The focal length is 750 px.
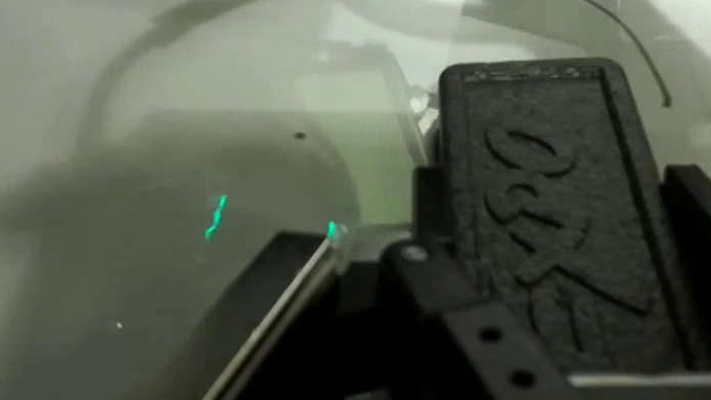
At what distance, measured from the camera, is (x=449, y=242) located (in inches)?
5.14

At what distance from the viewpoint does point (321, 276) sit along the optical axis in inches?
4.63

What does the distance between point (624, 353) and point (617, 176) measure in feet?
0.145

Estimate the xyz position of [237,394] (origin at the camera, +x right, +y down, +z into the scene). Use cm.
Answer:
(-1.4, 2.3, 9.4)

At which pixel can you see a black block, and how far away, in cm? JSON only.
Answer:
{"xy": [550, 179], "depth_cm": 16.1}

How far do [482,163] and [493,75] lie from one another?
0.097ft

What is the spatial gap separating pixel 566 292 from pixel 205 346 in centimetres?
7.3

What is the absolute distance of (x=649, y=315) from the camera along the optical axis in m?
0.138

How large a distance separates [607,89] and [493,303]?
3.78 inches

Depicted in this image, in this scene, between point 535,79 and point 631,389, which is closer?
point 631,389

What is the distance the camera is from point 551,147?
0.549 feet

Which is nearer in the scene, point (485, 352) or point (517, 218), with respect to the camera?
point (485, 352)

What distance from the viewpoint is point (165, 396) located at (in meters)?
0.094

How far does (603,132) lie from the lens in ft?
0.558

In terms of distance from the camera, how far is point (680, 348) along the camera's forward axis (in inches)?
5.23

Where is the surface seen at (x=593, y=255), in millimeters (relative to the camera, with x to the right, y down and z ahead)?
(48, 11, 147)

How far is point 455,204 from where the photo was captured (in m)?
0.156
